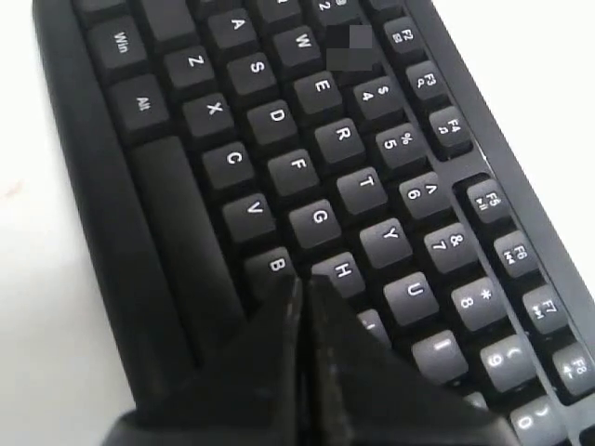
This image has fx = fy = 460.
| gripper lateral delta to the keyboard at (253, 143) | left by 1.6 centimeters |
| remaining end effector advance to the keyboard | 5.1 centimeters |
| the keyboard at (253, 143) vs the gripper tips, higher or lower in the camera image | higher |
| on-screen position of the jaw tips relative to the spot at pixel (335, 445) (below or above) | above |
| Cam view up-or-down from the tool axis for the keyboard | up |
